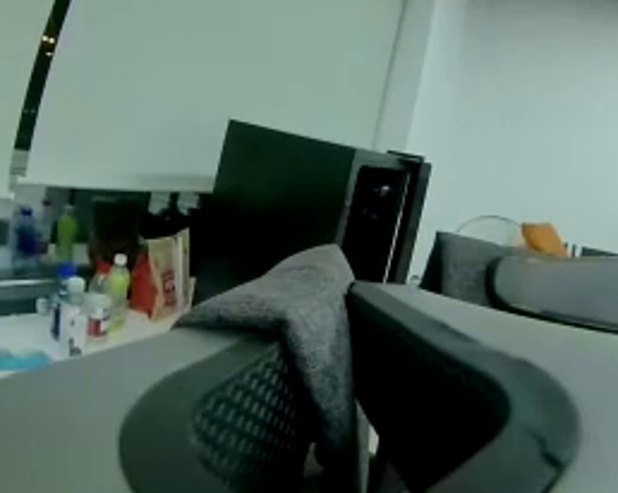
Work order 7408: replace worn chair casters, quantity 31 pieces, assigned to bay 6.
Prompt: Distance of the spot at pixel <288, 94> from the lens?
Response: 129.8 cm

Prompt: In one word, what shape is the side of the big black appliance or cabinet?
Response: Rectangular

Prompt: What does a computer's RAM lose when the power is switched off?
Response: The data stored in it

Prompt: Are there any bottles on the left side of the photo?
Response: Yes, there are several.

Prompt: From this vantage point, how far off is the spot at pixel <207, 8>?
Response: 86.1 cm

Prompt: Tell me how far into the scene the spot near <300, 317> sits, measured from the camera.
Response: 9.9 cm

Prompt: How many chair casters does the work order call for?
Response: The work order calls for 31 pieces.

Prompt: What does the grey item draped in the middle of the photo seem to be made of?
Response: Woven fabric

